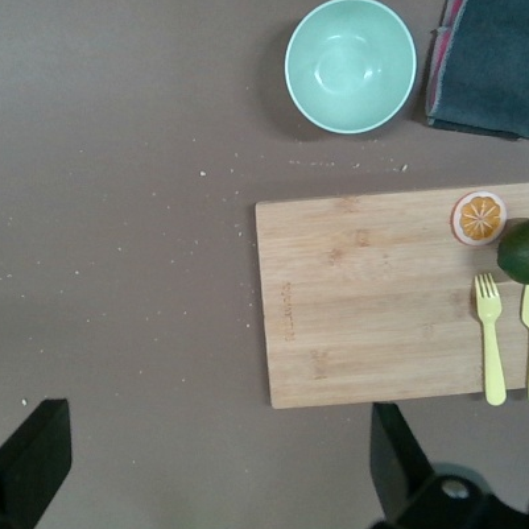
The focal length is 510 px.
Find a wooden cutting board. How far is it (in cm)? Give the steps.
Location: (371, 319)
Edge pixels: (411, 192), (426, 396)
Span in the image = sqrt((426 - 411)**2 + (396 - 192)**2) = 205 px
Physical span ~ 23.5 cm
Depth = focal length * physical span / span in the image = 510 * 23.5 / 205 = 58.5 cm
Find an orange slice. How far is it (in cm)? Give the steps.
Location: (480, 214)
Edge pixels: (478, 191), (478, 244)
Span in the image = 244 - 191 = 53 px
Physical span ~ 5.6 cm
Depth = focal length * physical span / span in the image = 510 * 5.6 / 53 = 53.9 cm
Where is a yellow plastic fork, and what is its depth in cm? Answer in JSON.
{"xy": [488, 305], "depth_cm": 54.6}
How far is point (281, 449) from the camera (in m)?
0.61
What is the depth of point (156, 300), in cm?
56.8
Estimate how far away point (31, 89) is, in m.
0.52
